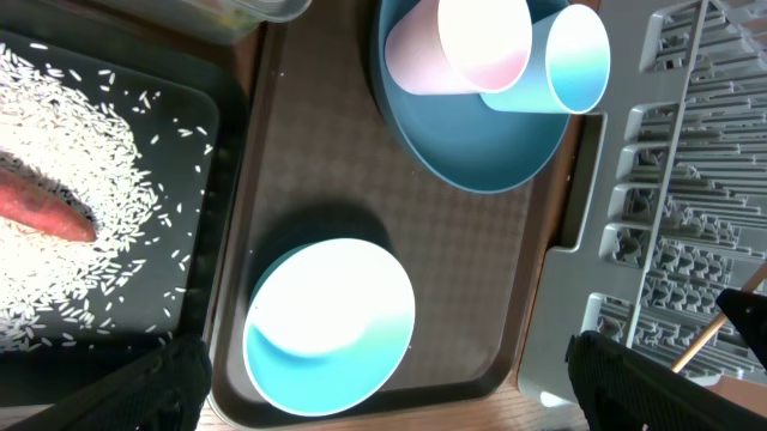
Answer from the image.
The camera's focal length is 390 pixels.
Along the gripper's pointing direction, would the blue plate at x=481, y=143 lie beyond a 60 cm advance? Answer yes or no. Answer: no
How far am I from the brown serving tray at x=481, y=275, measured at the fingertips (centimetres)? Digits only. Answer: 30.0
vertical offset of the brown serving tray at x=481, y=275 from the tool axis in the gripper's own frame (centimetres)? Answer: 14.7 down
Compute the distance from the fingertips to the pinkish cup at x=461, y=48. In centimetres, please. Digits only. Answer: 23.4
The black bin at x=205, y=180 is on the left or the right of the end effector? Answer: left
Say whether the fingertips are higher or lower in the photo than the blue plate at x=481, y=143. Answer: lower
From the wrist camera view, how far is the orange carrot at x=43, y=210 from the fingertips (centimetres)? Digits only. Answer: 19.9
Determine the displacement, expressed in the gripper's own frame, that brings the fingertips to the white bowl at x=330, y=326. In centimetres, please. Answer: 4.2 left, then 13.4 down, then 15.9 forward
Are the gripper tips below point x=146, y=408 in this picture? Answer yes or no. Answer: no
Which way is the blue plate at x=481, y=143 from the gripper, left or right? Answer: right
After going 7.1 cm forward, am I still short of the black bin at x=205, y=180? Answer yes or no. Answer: yes
